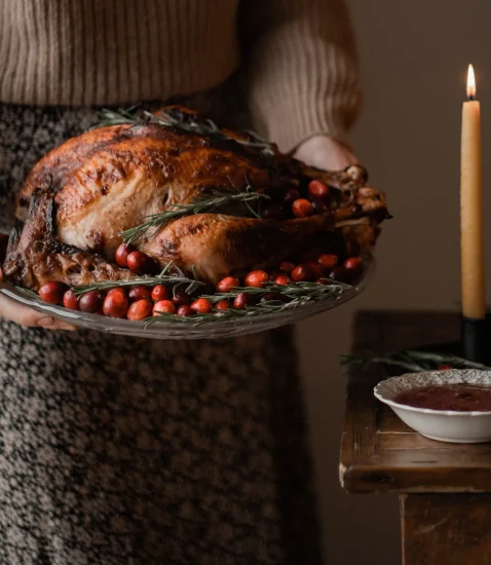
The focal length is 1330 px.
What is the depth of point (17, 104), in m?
1.51
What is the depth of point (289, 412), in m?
1.75
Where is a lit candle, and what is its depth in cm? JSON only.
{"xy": [470, 209], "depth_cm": 132.0}
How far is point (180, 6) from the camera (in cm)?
154.0
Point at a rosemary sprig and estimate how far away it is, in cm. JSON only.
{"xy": [259, 307], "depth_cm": 120.9}
